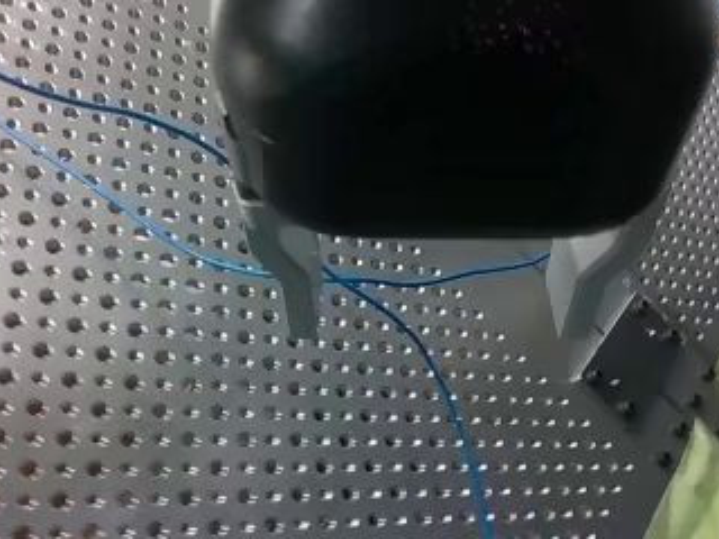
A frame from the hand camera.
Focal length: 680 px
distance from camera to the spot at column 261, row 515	34.5 cm
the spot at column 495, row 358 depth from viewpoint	43.8 cm
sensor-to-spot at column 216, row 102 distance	44.2 cm
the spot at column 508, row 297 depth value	46.4 cm
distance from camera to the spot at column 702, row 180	60.1 cm
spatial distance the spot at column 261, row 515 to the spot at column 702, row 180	48.3 cm
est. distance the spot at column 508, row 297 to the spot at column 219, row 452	22.1 cm
